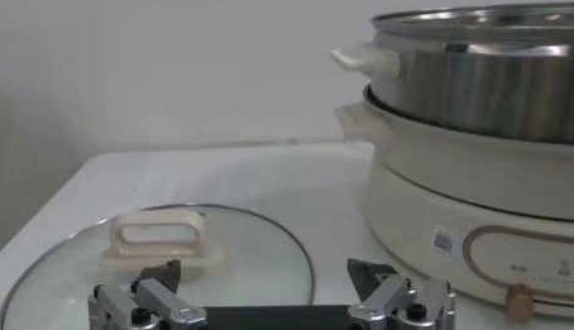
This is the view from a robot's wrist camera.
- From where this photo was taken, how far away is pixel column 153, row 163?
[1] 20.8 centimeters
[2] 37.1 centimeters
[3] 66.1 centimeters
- [3] 66.1 centimeters
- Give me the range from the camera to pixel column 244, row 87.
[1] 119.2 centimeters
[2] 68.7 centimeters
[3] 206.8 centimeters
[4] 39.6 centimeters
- [2] 68.7 centimeters
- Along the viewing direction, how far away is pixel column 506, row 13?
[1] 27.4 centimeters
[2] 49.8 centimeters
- [2] 49.8 centimeters
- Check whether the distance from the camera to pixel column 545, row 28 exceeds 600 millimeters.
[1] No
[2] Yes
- [1] No
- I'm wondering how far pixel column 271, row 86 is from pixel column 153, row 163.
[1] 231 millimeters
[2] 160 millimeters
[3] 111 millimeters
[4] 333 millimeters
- [1] 231 millimeters
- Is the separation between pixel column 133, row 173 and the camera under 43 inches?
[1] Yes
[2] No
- [1] Yes
